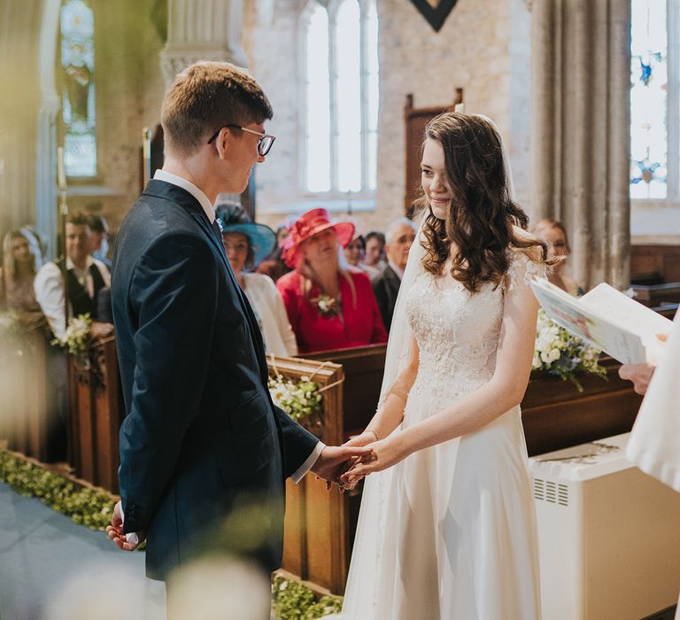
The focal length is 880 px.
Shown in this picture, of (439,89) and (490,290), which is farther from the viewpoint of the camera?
(439,89)

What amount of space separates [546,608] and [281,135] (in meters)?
13.0

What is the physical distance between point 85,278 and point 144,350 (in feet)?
15.9

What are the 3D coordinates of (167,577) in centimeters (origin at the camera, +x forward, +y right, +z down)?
(190, -37, 57)

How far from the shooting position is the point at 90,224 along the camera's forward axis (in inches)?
257

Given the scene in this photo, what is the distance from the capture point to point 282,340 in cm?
482

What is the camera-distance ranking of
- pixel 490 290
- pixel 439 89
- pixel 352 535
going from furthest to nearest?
pixel 439 89
pixel 352 535
pixel 490 290

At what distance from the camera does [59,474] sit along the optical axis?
19.4 ft

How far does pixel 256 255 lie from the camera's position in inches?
204

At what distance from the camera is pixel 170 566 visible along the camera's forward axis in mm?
1894

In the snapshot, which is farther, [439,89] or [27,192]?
[439,89]

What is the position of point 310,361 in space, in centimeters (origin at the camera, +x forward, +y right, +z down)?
(388, -13, 23)

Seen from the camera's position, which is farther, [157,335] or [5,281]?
[5,281]

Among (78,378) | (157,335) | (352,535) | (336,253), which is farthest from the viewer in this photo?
(78,378)

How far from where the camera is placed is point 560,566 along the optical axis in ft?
10.8

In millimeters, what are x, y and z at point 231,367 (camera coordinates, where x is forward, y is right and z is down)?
(1873, -230, 121)

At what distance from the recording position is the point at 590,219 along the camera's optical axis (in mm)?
6863

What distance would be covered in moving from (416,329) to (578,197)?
15.5 ft

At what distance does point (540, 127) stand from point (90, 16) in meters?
4.49

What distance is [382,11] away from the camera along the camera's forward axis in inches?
556

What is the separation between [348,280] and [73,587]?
2.10 m

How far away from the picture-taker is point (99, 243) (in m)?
6.66

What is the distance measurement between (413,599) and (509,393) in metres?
0.65
